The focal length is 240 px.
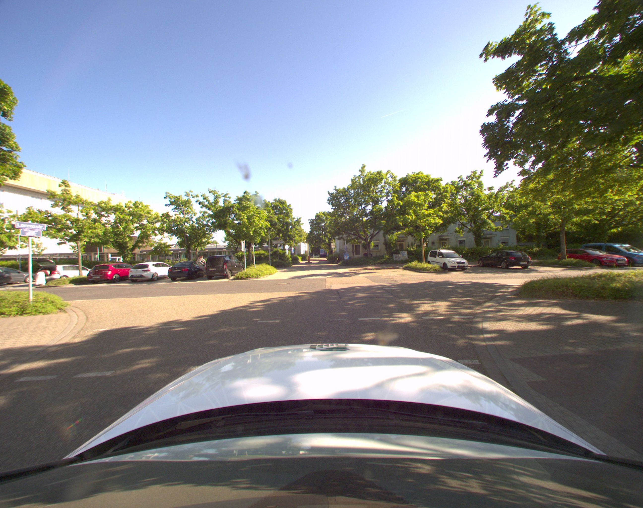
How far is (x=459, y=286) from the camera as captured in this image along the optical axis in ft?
32.0

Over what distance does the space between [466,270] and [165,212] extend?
3124 cm

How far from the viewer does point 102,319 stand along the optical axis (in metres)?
6.45

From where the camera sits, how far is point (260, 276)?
17847 mm

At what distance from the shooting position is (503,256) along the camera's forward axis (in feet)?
61.5

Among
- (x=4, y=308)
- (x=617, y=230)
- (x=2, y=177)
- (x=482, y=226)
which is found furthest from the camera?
(x=617, y=230)

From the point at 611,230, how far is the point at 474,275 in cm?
2929

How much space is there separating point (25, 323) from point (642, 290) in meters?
15.7

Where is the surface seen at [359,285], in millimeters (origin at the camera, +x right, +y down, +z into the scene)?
(1562, 1506, 11246)

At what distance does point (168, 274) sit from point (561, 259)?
102 ft

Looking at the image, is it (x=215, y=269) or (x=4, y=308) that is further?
(x=215, y=269)

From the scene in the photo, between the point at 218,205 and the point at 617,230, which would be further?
the point at 617,230

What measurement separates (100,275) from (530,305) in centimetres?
2501

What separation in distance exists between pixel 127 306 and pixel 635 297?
48.2 feet

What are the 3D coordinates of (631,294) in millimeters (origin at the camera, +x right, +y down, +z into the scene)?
(7828, 1071, 6172)

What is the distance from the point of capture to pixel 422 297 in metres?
7.82

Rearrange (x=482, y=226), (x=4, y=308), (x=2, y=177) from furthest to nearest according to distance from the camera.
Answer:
(x=482, y=226) > (x=2, y=177) > (x=4, y=308)

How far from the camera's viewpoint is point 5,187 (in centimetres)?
927

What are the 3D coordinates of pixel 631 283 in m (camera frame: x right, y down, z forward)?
(8.16, 0.82, 6.42)

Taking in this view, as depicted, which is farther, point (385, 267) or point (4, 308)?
point (385, 267)

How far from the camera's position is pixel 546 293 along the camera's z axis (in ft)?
24.1

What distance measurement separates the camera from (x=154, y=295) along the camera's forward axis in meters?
10.4

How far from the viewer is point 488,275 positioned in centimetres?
1331
